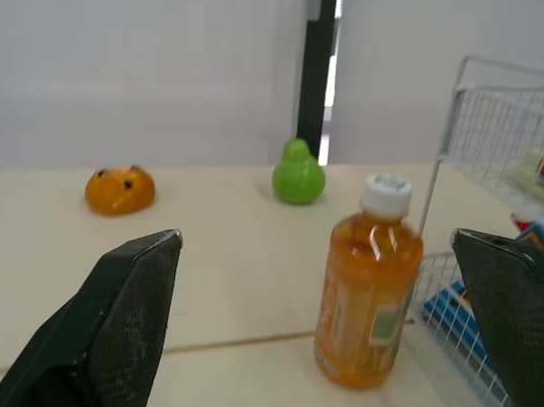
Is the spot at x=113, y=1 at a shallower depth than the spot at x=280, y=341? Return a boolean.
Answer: false
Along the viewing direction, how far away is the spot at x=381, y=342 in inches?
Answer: 10.2 in.
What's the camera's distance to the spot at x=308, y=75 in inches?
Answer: 29.4 in.
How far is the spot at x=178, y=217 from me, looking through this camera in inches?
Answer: Close to 19.5 in.
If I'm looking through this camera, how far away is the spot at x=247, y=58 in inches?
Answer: 28.6 in, roughly.
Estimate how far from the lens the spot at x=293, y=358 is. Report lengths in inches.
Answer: I'd say 12.1 in.
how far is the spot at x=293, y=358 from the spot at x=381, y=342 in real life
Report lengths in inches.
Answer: They're about 3.1 in apart.
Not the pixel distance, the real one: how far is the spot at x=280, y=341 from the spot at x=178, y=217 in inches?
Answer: About 9.2 in, straight-line.
